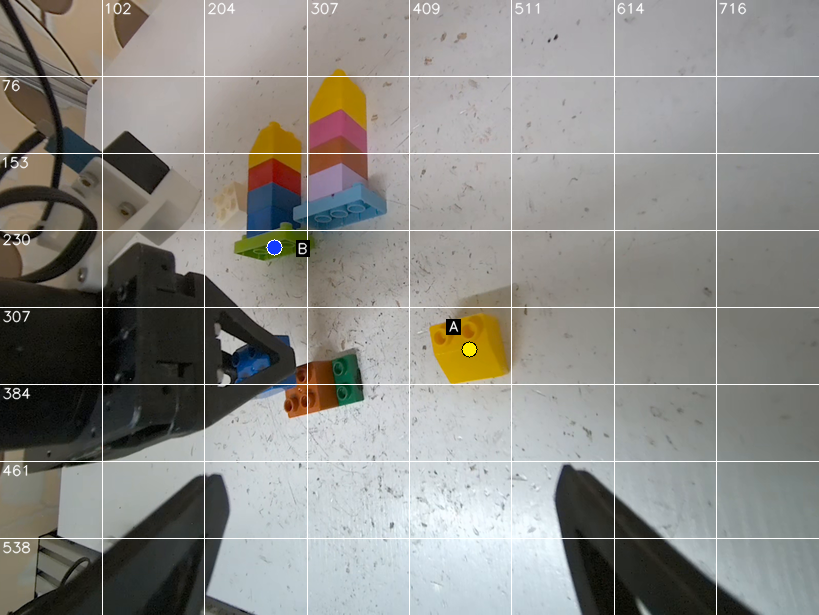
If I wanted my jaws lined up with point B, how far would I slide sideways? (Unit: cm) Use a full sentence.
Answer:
I need to move sideways to line up with point B, and the move is 9.6 centimetres to the left.
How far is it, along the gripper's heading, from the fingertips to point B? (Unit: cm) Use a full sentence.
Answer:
Along where the gripper points, the separation between its tips and point B is 21.7 centimetres.
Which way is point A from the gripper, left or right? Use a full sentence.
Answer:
To grasp point A, the jaws have to slide right.
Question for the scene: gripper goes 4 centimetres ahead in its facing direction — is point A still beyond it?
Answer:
Yes.
